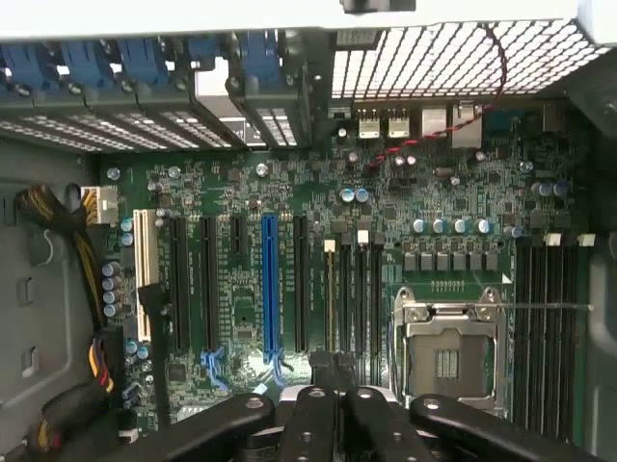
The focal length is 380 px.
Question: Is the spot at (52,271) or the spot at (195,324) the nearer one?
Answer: The spot at (52,271).

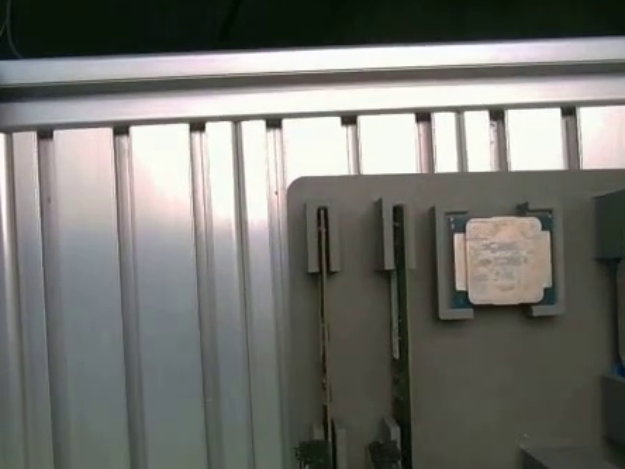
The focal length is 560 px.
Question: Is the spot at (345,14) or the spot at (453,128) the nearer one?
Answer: The spot at (453,128).

